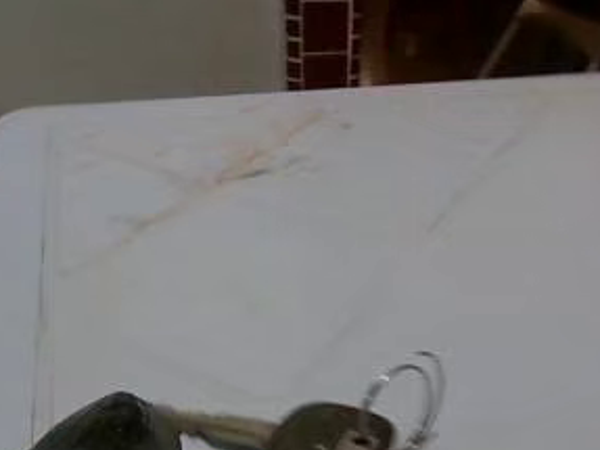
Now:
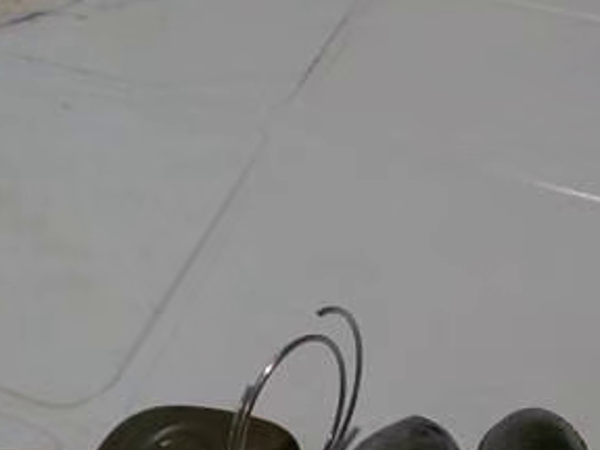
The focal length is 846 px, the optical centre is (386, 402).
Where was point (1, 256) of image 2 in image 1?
[232, 316]
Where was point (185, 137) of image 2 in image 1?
[348, 256]
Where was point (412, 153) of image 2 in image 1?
[496, 279]
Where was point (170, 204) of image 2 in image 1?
[335, 296]
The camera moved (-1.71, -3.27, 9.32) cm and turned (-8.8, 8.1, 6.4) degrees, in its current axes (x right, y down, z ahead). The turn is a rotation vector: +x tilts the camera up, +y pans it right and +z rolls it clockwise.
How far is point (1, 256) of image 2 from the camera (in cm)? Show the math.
In image 1: (232, 316)
Lens distortion: small
With the camera's turn undone = (232, 316) rotated by (8.8, -8.1, -6.4) degrees = (81, 202)
Shift in x = 81 - 1 = 80 px
Pixels from centre = 81 - 386 = -305 px
Depth = (focal length × move right - pixels from centre × move ahead) / shift = (846 × (-1.71) - (-305) × 9.32) / 80 = (-1446.66 - (-2842.6)) / 80 = 1395.94 / 80 = 17.4 cm
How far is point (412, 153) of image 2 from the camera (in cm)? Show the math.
In image 1: (496, 279)
Lens distortion: small
With the camera's turn undone = (496, 279) rotated by (8.8, -8.1, -6.4) degrees = (355, 138)
Shift in x = 355 - 412 = -57 px
Pixels from centre = 355 - 386 = -31 px
Depth = (focal length × move right - pixels from centre × move ahead) / shift = (846 × (-1.71) - (-31) × 9.32) / (-57) = (-1446.66 - (-288.92)) / (-57) = -1157.74 / (-57) = 20.3 cm
